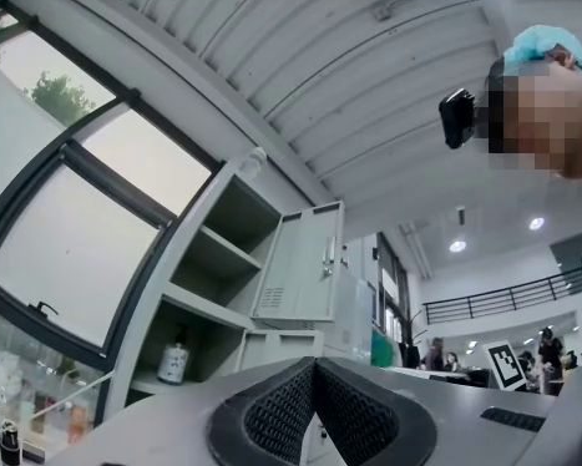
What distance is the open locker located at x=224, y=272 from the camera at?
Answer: ~0.76 metres
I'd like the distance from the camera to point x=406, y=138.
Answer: ~1.32 metres
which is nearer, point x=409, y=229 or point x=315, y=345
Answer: point x=315, y=345
